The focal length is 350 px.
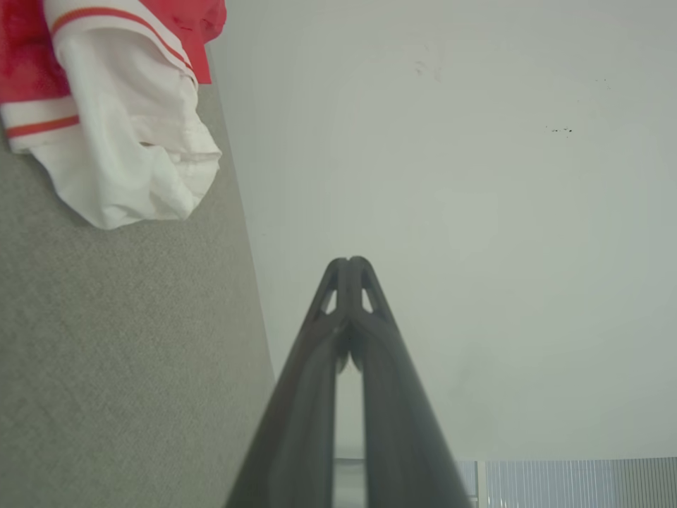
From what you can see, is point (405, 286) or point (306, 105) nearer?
point (306, 105)

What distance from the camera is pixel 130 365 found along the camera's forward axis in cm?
20.9

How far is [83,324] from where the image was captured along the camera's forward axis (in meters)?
0.176

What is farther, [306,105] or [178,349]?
[306,105]

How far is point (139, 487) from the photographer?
0.223 meters

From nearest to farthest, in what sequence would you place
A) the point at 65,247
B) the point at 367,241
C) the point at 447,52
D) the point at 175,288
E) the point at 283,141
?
1. the point at 65,247
2. the point at 175,288
3. the point at 447,52
4. the point at 283,141
5. the point at 367,241

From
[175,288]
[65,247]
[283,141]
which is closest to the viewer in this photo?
[65,247]

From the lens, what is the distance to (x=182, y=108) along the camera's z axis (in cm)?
18.5

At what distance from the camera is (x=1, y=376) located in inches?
5.48

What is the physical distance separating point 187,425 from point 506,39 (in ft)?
2.033

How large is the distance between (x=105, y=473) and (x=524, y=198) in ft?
2.239

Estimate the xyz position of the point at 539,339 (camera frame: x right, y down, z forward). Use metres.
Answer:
(0.471, 0.203, 0.791)

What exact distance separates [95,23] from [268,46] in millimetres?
455

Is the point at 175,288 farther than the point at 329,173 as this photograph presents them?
No

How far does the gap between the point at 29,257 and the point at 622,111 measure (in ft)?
2.431

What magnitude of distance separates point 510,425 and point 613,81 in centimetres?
86.3

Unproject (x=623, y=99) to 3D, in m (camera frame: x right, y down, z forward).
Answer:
(0.461, -0.249, 0.513)

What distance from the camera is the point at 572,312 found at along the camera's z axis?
74.1 centimetres

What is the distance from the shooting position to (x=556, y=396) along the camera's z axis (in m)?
0.878

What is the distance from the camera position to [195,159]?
0.667 ft

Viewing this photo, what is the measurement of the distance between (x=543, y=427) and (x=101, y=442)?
1071 mm

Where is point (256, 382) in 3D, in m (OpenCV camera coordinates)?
(-0.099, 0.154, 0.429)

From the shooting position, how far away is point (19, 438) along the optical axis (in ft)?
0.485
